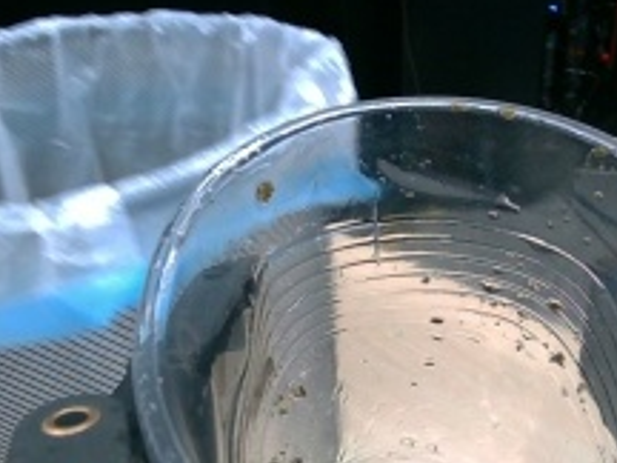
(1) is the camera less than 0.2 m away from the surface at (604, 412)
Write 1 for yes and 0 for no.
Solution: 1
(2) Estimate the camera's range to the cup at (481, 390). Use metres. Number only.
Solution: 0.157
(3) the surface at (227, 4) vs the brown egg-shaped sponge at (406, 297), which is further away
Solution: Not in frame
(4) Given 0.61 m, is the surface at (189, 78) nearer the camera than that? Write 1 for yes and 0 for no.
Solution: 1
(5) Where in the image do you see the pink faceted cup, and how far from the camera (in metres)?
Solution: Not in frame
